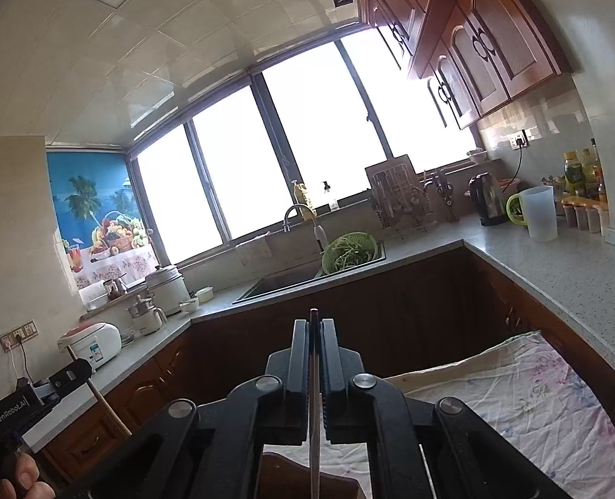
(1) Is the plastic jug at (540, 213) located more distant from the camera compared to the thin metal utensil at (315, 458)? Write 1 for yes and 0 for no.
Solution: 1
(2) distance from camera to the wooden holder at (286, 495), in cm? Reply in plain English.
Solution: The estimated depth of the wooden holder at (286, 495) from the camera is 20 cm.
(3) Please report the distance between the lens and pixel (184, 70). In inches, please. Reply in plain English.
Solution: The camera sees pixel (184, 70) at a depth of 59 in.
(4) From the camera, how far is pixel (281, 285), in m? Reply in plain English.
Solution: Pixel (281, 285) lies at roughly 1.64 m from the camera.
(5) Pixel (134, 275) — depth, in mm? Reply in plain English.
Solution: The range from the camera to pixel (134, 275) is 1916 mm.
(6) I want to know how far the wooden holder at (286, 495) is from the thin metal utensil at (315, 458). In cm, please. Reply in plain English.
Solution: Taking depth into account, the wooden holder at (286, 495) and the thin metal utensil at (315, 458) are 18 cm apart.
